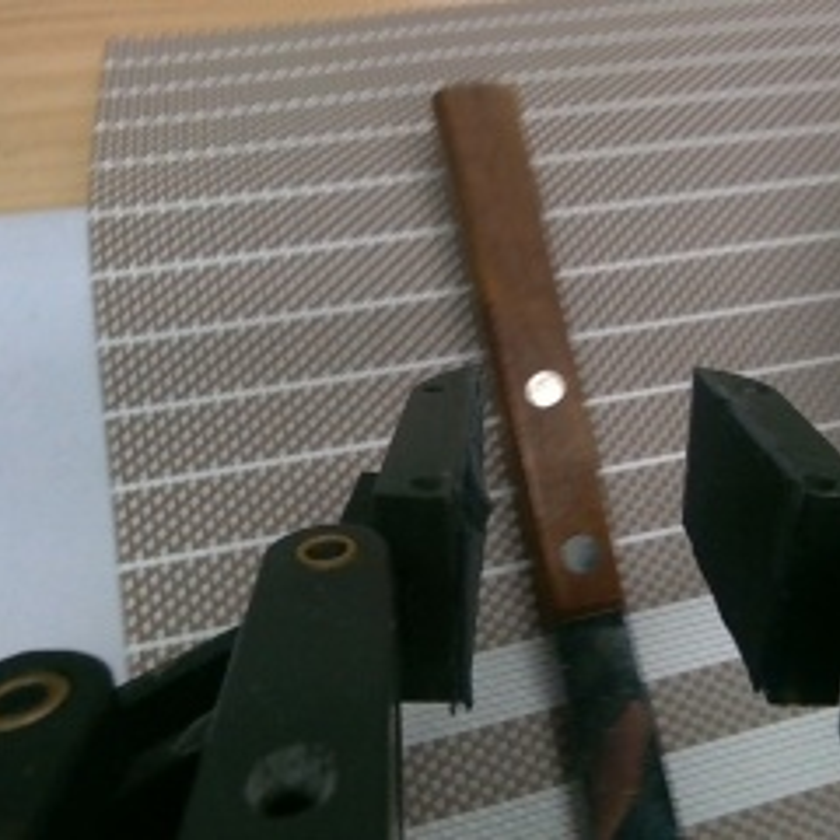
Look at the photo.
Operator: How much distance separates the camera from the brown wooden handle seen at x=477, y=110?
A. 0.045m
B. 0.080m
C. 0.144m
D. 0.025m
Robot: C.
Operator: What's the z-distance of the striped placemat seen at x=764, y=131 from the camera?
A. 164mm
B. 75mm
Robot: A.
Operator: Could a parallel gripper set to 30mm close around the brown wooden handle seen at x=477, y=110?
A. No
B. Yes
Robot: B.
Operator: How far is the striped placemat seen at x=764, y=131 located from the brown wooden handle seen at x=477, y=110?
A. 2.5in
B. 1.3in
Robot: A.
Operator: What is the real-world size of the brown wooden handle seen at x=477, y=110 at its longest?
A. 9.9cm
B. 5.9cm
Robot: A.
